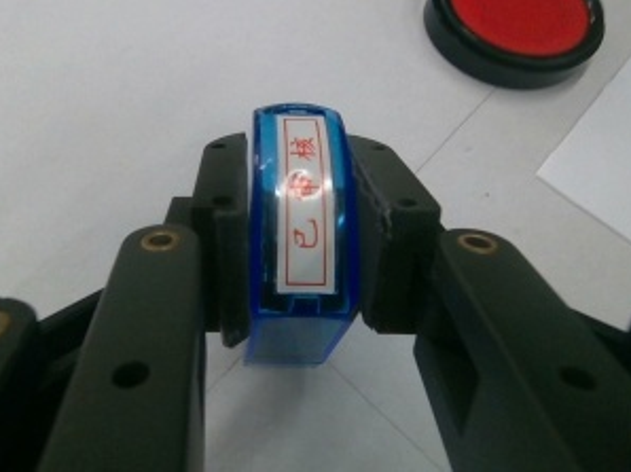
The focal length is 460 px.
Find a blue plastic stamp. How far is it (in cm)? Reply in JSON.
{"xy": [303, 244], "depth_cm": 8.4}
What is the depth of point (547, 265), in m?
0.152
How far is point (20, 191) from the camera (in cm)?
15.8
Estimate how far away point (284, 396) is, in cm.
13.3
